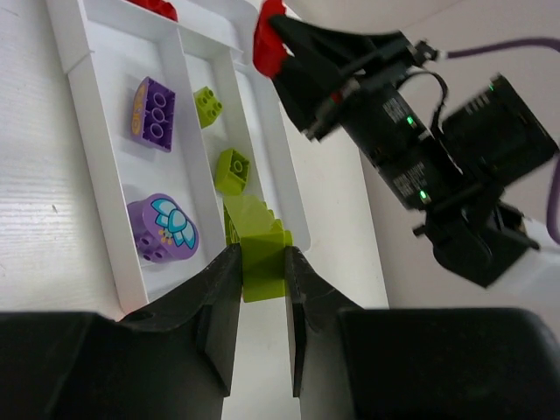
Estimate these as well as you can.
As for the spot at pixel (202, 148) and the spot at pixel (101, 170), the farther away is the spot at pixel (202, 148).
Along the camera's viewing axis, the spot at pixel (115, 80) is 30.4 cm out.
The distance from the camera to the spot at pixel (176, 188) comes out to 33.8 cm.
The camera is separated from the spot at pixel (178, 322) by 6.8 cm.
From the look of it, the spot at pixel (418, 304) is 78.8 cm from the camera.
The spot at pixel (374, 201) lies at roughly 84.6 cm from the camera.
